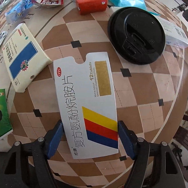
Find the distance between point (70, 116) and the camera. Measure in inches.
4.9 in
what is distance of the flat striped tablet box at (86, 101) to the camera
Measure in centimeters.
12.5 cm
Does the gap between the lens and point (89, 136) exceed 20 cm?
no
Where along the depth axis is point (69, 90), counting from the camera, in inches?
4.8 in
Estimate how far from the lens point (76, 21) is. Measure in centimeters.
14.5 cm
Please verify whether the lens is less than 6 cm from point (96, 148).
no
